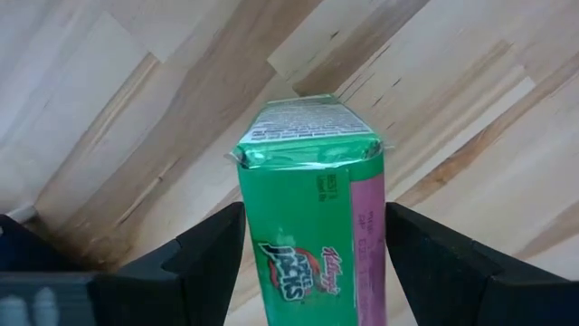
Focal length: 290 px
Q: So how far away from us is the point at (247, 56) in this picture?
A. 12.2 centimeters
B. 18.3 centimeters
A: B. 18.3 centimeters
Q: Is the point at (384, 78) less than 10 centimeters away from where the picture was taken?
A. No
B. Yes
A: A. No
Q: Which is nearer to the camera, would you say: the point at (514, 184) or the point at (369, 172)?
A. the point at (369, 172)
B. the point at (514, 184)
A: A. the point at (369, 172)
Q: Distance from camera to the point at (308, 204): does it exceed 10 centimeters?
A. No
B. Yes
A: A. No
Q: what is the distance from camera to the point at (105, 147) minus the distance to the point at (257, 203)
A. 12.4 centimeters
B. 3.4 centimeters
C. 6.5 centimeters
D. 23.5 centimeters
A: A. 12.4 centimeters
